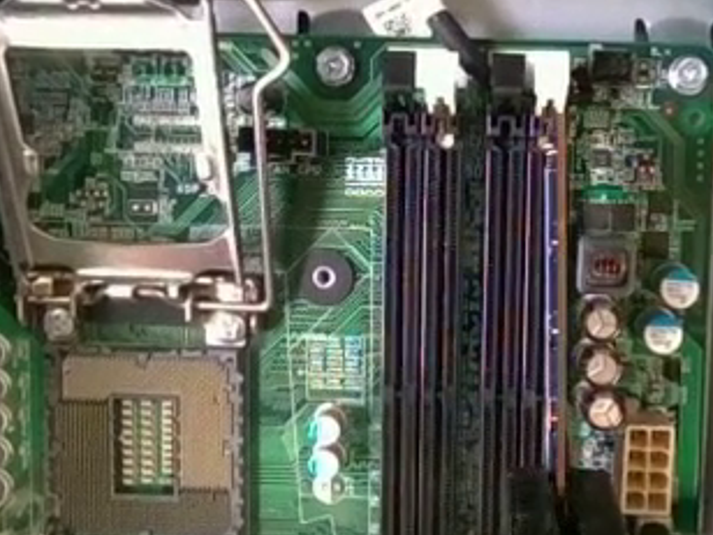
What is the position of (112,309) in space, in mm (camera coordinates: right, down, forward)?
(-50, 9, 198)

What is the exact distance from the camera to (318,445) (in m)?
0.196

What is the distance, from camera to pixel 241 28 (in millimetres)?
193

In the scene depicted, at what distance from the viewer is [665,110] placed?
0.589 ft

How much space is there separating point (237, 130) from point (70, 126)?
0.036 metres

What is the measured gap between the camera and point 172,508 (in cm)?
20.1

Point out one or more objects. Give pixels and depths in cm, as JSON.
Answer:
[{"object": "green motherboard", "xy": [309, 392], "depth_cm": 19.6}]

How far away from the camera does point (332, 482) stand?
19.7cm

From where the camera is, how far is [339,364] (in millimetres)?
194

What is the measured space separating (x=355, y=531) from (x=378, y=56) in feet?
0.326

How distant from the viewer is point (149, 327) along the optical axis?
0.649 ft

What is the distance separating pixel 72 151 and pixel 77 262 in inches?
0.92

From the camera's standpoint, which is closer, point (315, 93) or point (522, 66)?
point (522, 66)

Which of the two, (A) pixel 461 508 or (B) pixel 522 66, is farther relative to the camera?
(A) pixel 461 508

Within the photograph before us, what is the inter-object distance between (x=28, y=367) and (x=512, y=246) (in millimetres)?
105

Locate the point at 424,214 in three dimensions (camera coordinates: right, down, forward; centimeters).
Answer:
(1.4, -1.1, 18.4)

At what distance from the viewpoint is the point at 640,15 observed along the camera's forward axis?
0.187 metres
